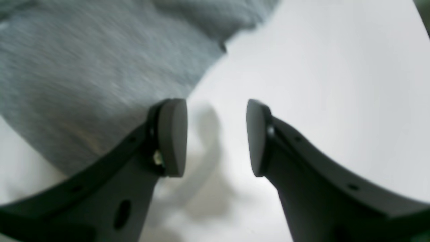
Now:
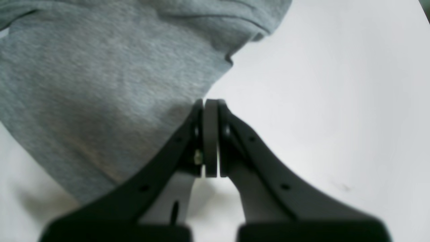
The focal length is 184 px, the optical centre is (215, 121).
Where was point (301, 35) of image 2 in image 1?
[293, 24]
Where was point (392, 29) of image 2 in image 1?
[382, 17]
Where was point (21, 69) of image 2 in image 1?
[17, 57]
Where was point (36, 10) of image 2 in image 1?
[35, 3]
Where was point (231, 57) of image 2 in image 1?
[225, 44]
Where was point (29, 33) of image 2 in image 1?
[26, 23]
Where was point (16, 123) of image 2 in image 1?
[12, 110]
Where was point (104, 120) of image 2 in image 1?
[100, 106]
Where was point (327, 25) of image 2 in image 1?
[319, 14]
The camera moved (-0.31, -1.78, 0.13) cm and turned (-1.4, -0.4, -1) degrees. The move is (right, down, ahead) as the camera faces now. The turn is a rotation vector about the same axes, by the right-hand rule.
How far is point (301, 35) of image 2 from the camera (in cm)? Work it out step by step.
In image 1: (293, 24)
Lens distortion: small
Corrected for the turn = (293, 24) rotated by (1.4, 0.4, 1) degrees = (297, 19)
Disparity in y = 19 - 35 = -16 px
Pixels from centre = 19 - 121 = -102 px
Depth = (focal length × move down - pixels from centre × move ahead) / disparity = (184 × (-1.78) - (-102) × 0.13) / (-16) = (-327.52 - (-13.26)) / (-16) = -314.26 / (-16) = 19.6 cm
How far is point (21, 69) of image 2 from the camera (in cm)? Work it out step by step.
In image 1: (17, 57)
Lens distortion: small
Corrected for the turn = (17, 57) rotated by (1.4, 0.4, 1) degrees = (19, 49)
Disparity in y = 49 - 69 = -20 px
Pixels from centre = 49 - 121 = -72 px
Depth = (focal length × move down - pixels from centre × move ahead) / disparity = (184 × (-1.78) - (-72) × 0.13) / (-20) = (-327.52 - (-9.36)) / (-20) = -318.16 / (-20) = 15.9 cm
